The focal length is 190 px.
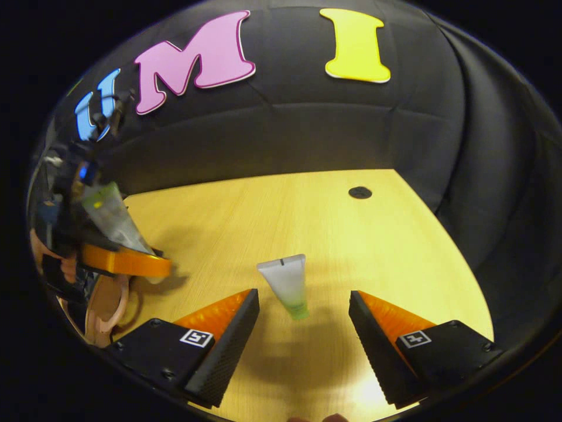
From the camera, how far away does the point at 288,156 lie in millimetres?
497

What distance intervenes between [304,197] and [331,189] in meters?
0.074

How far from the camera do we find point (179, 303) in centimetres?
23.3

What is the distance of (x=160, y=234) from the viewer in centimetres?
40.4

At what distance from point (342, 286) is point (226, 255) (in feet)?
0.656

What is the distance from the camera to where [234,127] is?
433mm

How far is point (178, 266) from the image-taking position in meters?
0.303

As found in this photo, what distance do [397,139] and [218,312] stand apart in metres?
0.570

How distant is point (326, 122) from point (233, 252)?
1.304 feet

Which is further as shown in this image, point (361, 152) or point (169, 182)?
point (169, 182)

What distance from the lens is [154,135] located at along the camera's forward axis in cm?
43.2

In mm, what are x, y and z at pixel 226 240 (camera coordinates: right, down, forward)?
(-106, 63, 347)

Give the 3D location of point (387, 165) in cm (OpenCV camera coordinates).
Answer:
(31.7, -15.9, 48.3)

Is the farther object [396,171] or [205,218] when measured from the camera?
[396,171]

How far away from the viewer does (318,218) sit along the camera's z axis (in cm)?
35.8

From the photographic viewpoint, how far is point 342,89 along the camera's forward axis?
34.2 cm

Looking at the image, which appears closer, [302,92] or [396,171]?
[302,92]

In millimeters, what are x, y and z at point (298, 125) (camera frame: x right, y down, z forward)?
(38, -243, 422)

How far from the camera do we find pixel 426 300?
16.6 centimetres

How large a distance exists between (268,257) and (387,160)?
45.2 cm

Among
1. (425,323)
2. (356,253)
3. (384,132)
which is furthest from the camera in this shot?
(384,132)

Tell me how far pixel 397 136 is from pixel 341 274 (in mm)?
448

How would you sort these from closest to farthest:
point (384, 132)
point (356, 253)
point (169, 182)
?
point (356, 253) < point (384, 132) < point (169, 182)
